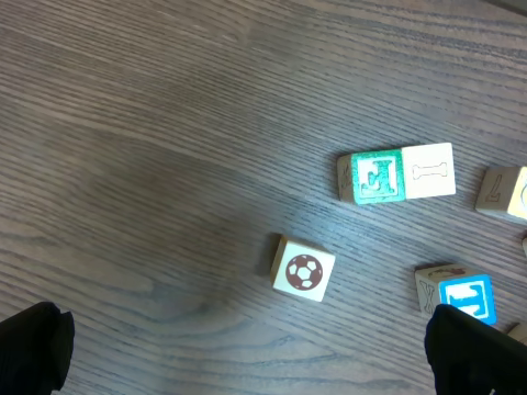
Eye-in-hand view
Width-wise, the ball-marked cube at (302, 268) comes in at 3.3cm.
